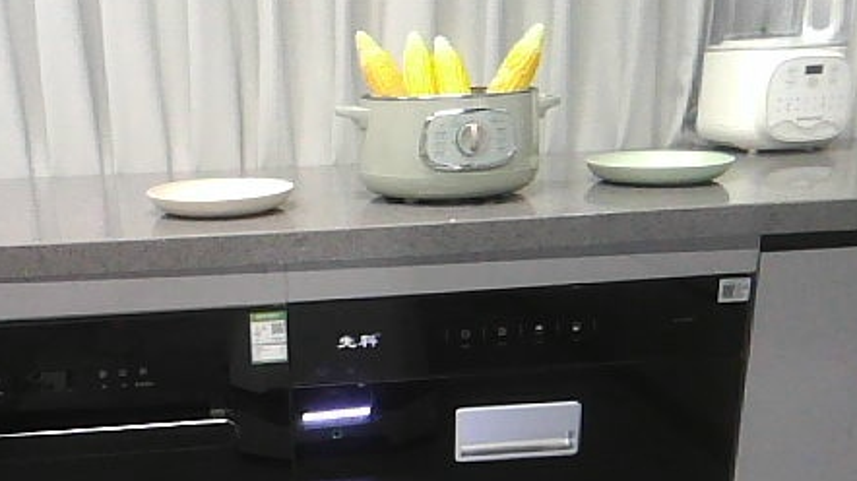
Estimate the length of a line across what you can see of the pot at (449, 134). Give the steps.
Real span ≈ 12.7 cm
Edges: (447, 95), (453, 199)
Span in pixels = √((453 − 447)² + (199 − 95)²) = 104 px
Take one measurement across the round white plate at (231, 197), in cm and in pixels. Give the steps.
Real span ≈ 16.7 cm
Edges: (152, 197), (284, 197)
Span in pixels = 284 − 152 = 132 px
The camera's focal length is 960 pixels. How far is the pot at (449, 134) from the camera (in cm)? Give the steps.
Depth = focal length × real span ÷ span in pixels = 960 × 12.7 ÷ 104 = 117.2 cm
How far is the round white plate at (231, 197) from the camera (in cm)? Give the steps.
Depth = focal length × real span ÷ span in pixels = 960 × 16.7 ÷ 132 = 121.5 cm
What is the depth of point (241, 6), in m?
1.657
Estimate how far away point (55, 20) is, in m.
1.620
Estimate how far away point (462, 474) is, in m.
1.263
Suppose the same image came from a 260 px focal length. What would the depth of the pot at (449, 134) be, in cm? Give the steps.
Depth = focal length × real span ÷ span in pixels = 260 × 12.7 ÷ 104 = 31.8 cm
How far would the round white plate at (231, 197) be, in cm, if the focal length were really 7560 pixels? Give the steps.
Depth = focal length × real span ÷ span in pixels = 7560 × 16.7 ÷ 132 = 956.5 cm
